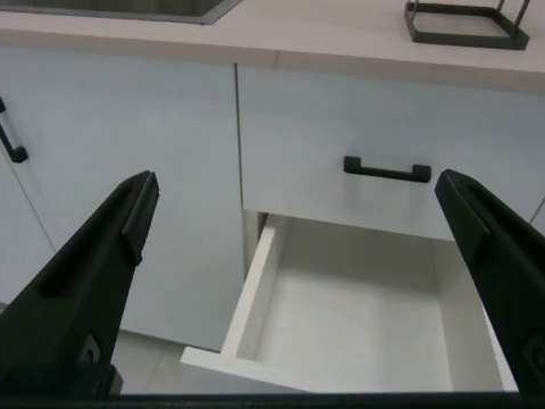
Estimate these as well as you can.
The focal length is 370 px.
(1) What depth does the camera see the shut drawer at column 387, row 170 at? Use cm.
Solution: About 44.3 cm.
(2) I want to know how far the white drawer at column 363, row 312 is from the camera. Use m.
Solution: 0.620 m or so.
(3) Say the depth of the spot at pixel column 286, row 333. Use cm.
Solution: Looks like 59.0 cm.
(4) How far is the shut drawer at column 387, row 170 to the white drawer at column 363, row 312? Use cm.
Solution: About 28.3 cm.
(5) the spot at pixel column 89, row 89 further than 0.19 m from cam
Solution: yes
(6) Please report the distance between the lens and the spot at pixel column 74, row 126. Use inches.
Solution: 20.4 in or so.
